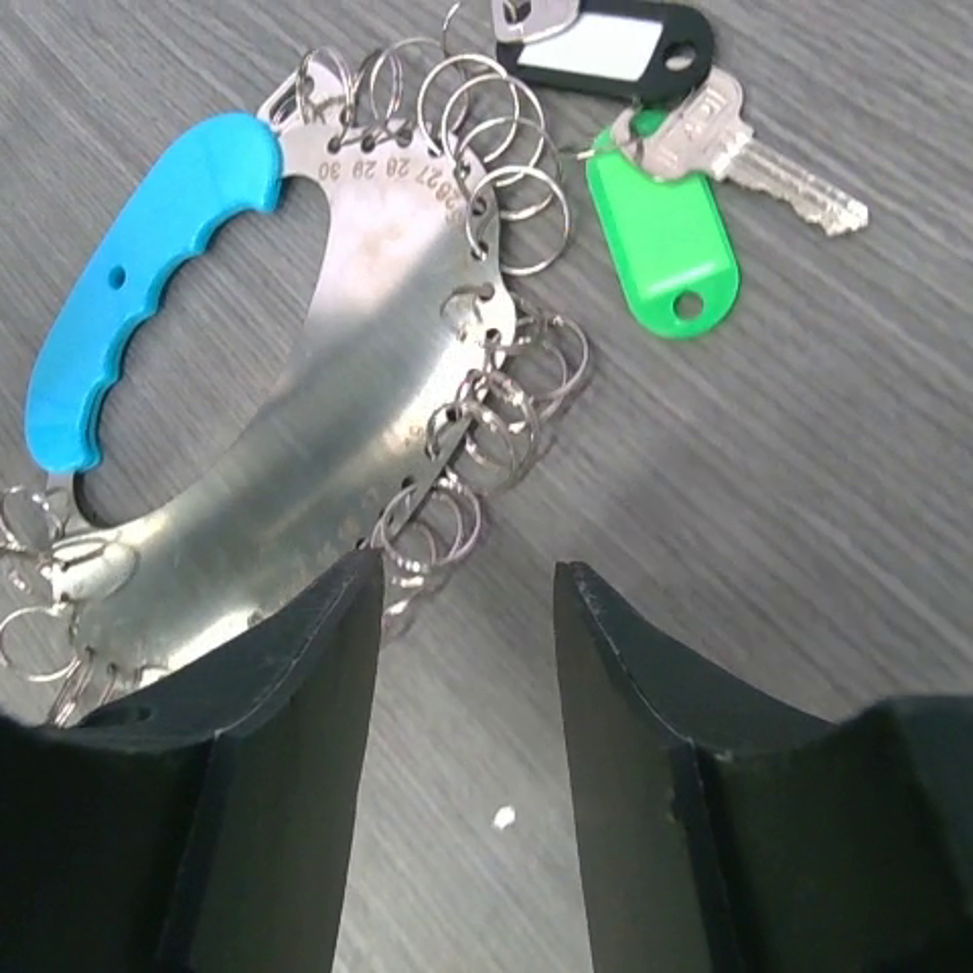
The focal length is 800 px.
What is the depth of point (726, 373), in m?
0.155
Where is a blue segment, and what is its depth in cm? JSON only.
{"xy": [219, 171], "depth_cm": 20.3}
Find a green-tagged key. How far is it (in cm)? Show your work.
Pixel: (665, 234)
Edge pixels: (609, 248), (718, 211)
Span in pixels = √((718 − 609)² + (248 − 211)²) = 115 px
Physical span ≈ 2.2 cm
Depth = focal length × physical span / span in pixels = 800 × 2.2 / 115 = 15.3 cm
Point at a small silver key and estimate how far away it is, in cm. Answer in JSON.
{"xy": [702, 136], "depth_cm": 15.7}
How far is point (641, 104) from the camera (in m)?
0.162
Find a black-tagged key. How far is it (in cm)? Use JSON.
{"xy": [643, 51], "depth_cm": 16.1}
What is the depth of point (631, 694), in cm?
8.4
